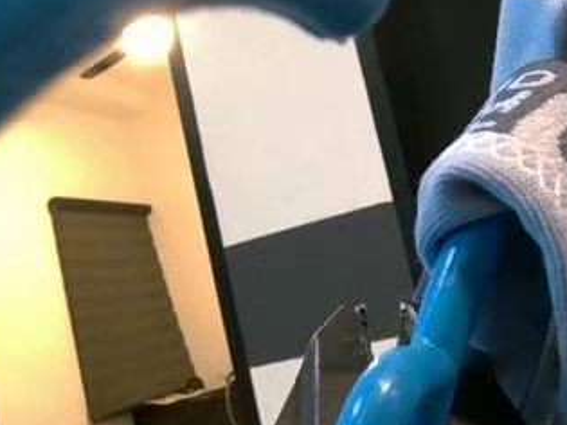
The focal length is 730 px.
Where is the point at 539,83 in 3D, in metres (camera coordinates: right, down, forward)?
(0.034, -0.017, 0.094)

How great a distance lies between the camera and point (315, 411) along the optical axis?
0.246 feet

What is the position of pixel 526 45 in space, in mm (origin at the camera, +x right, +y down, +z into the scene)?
(39, -27, 115)

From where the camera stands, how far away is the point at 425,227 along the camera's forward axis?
3.49 inches

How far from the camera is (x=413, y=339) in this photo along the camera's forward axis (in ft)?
0.256

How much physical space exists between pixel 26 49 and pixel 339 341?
4.7 centimetres

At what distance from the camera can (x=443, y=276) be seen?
8.2cm

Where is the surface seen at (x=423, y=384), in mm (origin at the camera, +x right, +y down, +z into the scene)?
(13, 16, 68)

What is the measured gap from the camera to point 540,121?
0.087 metres

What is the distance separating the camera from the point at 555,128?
0.286 feet

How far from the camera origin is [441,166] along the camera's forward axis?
0.085 meters

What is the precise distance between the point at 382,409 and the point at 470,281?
2.2cm

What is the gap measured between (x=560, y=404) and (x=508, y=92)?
40 mm

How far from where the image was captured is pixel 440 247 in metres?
0.087

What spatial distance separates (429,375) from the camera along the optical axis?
0.225ft
